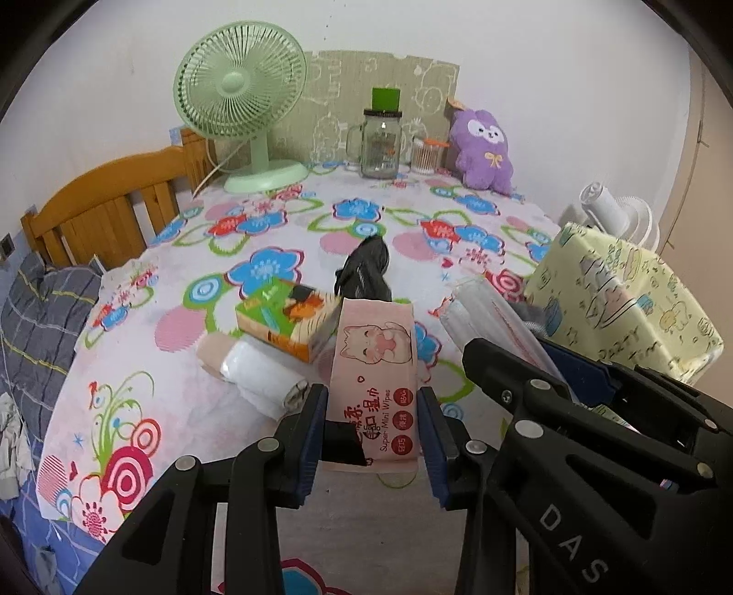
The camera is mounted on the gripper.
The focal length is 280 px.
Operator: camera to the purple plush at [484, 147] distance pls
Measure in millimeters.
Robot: It's roughly 472 mm from the lens.
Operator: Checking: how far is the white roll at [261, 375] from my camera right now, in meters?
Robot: I'd estimate 0.173 m.
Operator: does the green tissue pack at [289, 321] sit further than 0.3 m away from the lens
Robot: No
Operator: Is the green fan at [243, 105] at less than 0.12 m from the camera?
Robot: No
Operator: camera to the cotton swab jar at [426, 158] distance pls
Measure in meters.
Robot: About 0.528 m from the camera.
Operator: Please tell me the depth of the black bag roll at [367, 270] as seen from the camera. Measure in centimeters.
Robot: Depth: 20.4 cm.
